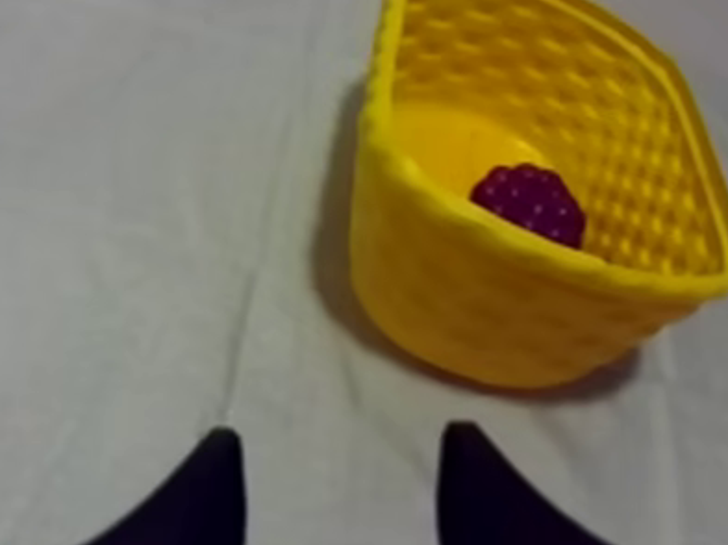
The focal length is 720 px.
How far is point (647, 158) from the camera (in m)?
0.388
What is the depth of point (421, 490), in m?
0.294
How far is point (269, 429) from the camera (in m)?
0.290
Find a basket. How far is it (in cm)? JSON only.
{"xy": [469, 304], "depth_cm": 28.2}
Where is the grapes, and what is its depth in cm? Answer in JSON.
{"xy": [532, 202], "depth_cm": 35.0}
